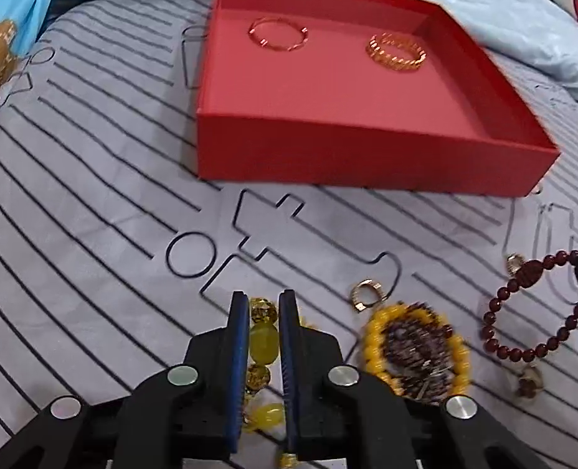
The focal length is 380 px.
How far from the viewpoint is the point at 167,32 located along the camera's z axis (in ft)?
0.975

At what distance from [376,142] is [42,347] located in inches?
7.66

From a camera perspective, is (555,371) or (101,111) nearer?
(555,371)

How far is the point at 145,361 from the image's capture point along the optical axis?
153mm

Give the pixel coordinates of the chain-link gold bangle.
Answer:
[395,51]

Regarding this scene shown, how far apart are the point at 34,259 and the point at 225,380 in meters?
0.146

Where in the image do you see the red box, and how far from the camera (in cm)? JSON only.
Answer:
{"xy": [362, 147], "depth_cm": 19.7}

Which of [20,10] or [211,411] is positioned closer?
[211,411]

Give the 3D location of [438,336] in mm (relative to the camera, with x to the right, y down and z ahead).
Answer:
(76, 53, 181)

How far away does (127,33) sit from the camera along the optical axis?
29.0 cm

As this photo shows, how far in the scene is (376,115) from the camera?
0.900 ft

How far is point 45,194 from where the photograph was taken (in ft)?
0.610

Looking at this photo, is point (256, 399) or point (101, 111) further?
point (101, 111)

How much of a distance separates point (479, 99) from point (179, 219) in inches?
10.81

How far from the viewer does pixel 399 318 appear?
18.4cm

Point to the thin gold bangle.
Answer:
[278,35]

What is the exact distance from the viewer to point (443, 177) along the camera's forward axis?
0.736 ft

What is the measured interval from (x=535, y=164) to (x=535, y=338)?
113 mm

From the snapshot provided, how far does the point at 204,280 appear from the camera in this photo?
0.181 m

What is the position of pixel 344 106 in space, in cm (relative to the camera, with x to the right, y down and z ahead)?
(4.3, -9.5, 27.3)
